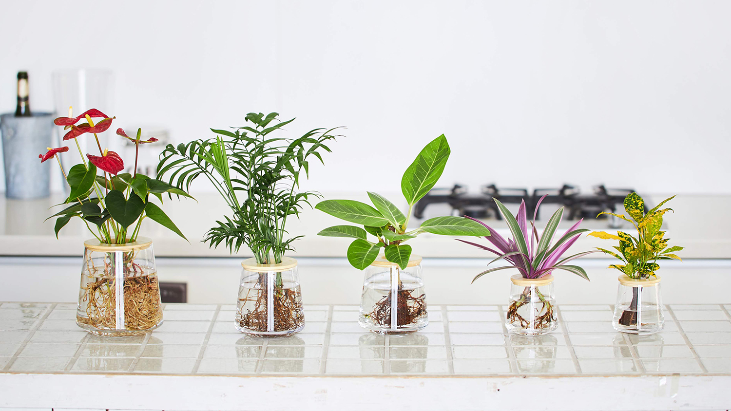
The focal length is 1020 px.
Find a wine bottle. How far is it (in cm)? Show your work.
Pixel: (23, 96)
Edge pixels: (22, 71), (23, 116)
Size in the image = √((23 − 22)² + (116 − 71)²) = 45 px
Actual size ≈ 11.1 cm
Distance from the camera = focal length × actual size / size in the image = 1020 × 11.1 / 45 = 251.6 cm
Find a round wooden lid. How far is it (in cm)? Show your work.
Pixel: (118, 247)
Edge pixels: (84, 246), (151, 244)
Size in the image = √((151 − 84)² + (246 − 244)²) = 67 px
Actual size ≈ 9.9 cm
Distance from the camera = focal length × actual size / size in the image = 1020 × 9.9 / 67 = 150.7 cm
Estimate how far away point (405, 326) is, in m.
1.538
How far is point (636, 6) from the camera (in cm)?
261.2
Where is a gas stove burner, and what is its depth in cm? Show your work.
Pixel: (521, 195)
Edge pixels: (416, 204), (646, 208)
Size in the image = √((646 − 416)² + (208 − 204)²) = 230 px
Actual size ≈ 55.8 cm
Distance from the camera = focal length × actual size / size in the image = 1020 × 55.8 / 230 = 247.5 cm
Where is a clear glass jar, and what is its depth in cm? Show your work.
Pixel: (119, 289)
Edge pixels: (118, 336), (120, 244)
Size in the image = √((120 − 118)² + (336 − 244)²) = 92 px
Actual size ≈ 13.7 cm
Distance from the camera = focal length × actual size / size in the image = 1020 × 13.7 / 92 = 151.9 cm
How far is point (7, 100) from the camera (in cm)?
273.2
